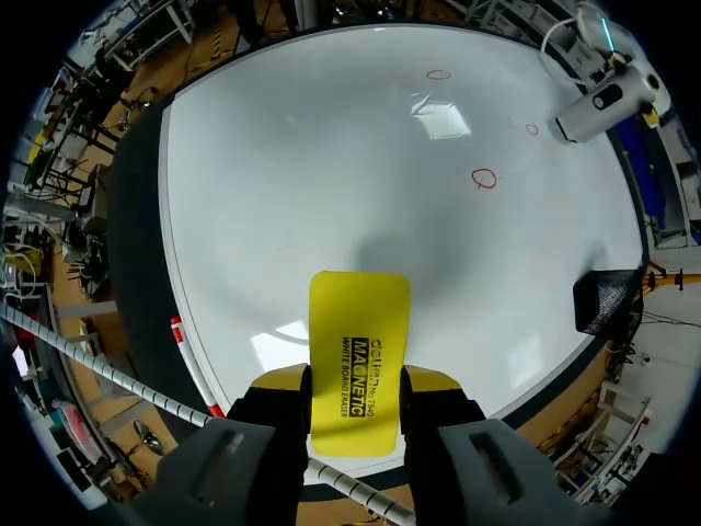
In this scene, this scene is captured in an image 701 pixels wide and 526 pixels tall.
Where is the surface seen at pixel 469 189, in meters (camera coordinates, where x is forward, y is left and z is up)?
(0.203, -0.114, 0.080)

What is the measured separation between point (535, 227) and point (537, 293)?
0.247 ft

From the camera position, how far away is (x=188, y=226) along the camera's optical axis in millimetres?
195

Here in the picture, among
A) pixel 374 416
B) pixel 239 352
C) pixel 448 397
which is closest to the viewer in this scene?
pixel 448 397

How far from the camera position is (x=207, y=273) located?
0.638ft

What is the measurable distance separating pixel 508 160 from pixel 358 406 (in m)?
0.285

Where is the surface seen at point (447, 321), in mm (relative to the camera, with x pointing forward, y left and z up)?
(199, -85, -50)

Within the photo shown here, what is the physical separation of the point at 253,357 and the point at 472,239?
23.9 centimetres

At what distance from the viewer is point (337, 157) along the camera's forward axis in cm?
20.1

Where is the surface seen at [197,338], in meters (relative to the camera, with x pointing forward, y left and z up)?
(0.192, 0.165, -0.073)

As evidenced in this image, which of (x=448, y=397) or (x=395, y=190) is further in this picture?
(x=395, y=190)

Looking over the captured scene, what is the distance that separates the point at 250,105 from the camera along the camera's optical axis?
20.2 cm

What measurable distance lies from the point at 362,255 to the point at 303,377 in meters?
0.120

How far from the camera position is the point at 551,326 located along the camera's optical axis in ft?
0.662

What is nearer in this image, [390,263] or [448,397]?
[448,397]

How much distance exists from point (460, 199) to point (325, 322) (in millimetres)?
176

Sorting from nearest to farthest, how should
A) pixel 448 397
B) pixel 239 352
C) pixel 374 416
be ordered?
pixel 448 397 < pixel 374 416 < pixel 239 352

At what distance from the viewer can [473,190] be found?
20.3 centimetres

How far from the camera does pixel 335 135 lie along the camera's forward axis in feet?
0.662

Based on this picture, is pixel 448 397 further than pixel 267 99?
No

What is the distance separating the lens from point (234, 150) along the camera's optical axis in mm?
199

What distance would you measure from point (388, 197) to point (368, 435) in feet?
0.611

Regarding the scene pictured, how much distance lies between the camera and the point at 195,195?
19.7 cm
